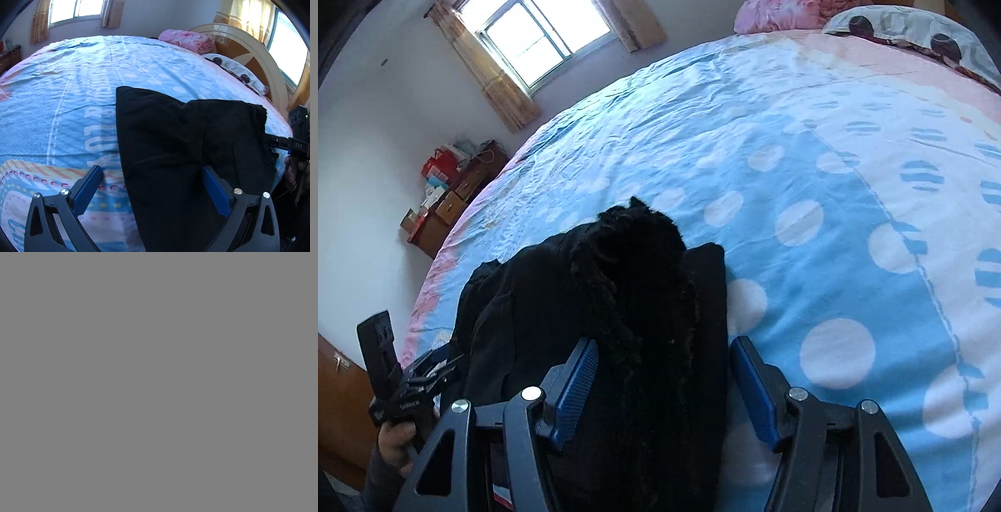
Note to self: check how much farther the bedsheet located at x=58, y=101 is from the camera than the black pants located at x=174, y=145. (in centimeters)

4.3

The black pants located at x=174, y=145 is how far from the bedsheet located at x=58, y=101? (in centimeters)

19.8

Estimate depth: the spot at pixel x=115, y=41. (in centimeters)

56.8

Given 59 cm, is the spot at pixel x=164, y=72 nearer the camera than that? True or false?

true

What's the depth to the spot at pixel x=202, y=116? (in centimeters)

13.0

What's the camera depth reading for the spot at pixel x=131, y=137? (in centimeters)

11.2

Where along the depth axis is the spot at pixel x=96, y=190, counting from the camera? (in centimeters)

8.6

If you measured straight from the spot at pixel x=153, y=66 to the spot at pixel x=131, y=137 with a ruler, what would you get? (in centimeters)

29.1

